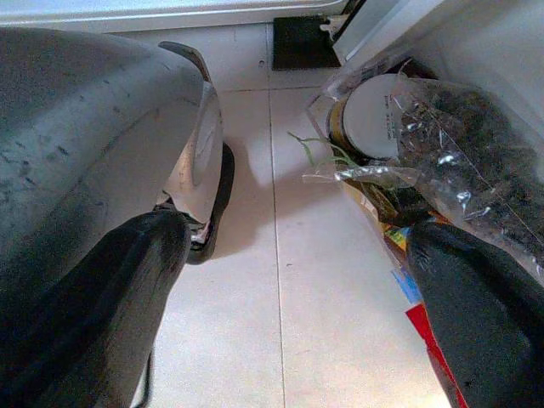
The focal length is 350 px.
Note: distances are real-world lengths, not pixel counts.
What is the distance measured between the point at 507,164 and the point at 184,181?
8.99 inches

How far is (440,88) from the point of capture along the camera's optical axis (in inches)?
10.61

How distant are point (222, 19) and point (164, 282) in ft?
1.786

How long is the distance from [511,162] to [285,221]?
1.203 feet

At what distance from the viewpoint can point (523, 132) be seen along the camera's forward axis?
0.794 ft

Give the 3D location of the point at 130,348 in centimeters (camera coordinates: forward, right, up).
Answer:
(6.9, -2.8, -3.0)

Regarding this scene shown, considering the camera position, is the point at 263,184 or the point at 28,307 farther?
the point at 263,184

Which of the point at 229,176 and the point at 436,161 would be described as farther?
the point at 229,176

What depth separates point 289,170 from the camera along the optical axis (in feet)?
1.879

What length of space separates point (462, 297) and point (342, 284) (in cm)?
50.8

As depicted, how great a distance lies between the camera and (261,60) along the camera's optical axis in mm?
570

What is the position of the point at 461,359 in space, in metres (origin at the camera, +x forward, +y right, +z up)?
(0.078, 0.043, -0.036)

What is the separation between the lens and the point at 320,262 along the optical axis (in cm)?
56.7

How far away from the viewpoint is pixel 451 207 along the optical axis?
25.9 cm

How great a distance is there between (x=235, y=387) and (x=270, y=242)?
25.0 cm

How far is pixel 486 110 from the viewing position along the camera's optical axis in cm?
25.5

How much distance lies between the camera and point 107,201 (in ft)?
0.325

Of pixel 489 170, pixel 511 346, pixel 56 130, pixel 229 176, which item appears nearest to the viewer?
pixel 511 346

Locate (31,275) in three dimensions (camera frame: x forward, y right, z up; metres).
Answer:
(0.073, -0.052, -0.016)

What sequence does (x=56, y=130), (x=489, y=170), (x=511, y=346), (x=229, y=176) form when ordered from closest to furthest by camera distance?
(x=511, y=346) < (x=56, y=130) < (x=489, y=170) < (x=229, y=176)

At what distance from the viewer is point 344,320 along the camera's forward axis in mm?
565

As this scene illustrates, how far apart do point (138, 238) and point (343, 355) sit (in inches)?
22.41
